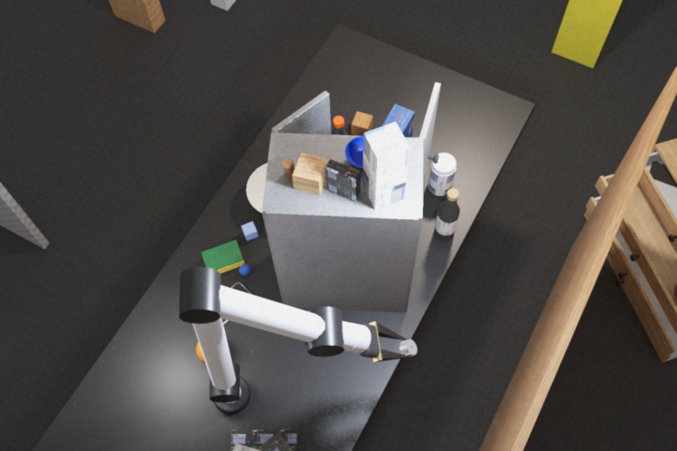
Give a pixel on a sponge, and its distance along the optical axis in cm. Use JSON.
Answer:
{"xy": [223, 257], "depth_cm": 217.0}

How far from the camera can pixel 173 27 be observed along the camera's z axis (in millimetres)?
3630

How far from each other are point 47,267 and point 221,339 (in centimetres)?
175.0

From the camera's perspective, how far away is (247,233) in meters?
2.204

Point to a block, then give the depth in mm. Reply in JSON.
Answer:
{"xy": [361, 124], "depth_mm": 2353}

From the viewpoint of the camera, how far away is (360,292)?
6.590ft

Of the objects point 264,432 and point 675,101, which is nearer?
point 264,432

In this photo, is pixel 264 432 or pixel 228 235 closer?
pixel 264 432

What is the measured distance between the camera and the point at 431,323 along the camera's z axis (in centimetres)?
291.1

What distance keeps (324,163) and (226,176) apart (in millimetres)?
1672

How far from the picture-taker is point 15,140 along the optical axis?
3343mm

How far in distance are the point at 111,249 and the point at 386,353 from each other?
175.6 centimetres

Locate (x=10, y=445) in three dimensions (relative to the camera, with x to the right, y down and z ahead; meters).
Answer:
(-1.182, 0.793, 2.728)

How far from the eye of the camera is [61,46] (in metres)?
3.587

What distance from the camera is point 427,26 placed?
11.814 ft

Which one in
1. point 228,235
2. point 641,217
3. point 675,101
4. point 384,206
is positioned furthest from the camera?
point 675,101

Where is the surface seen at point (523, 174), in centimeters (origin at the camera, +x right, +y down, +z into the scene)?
(78.5, -21.7, 321.2)

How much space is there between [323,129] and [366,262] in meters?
0.349

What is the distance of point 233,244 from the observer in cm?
218.9
